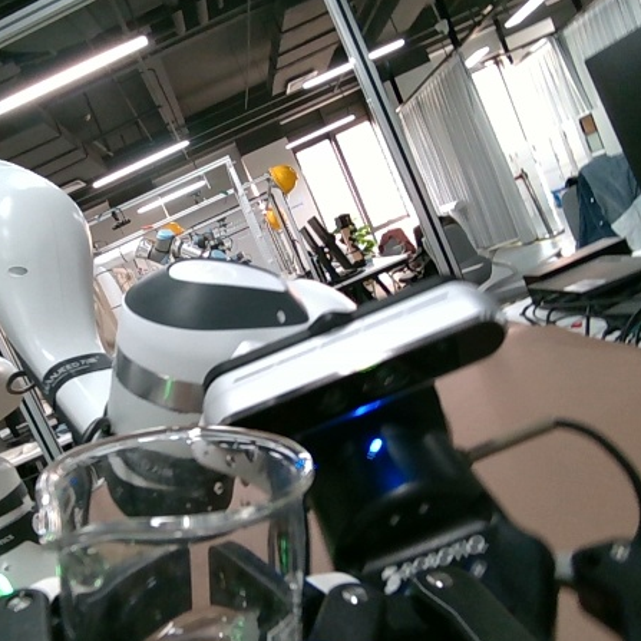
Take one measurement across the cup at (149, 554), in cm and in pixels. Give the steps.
True span ≈ 4.6 cm
Edges: (59, 554), (306, 554)
Span in pixels = 306 - 59 = 247 px
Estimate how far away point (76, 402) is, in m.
0.40
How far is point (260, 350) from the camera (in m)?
0.21
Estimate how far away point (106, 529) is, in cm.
9.4
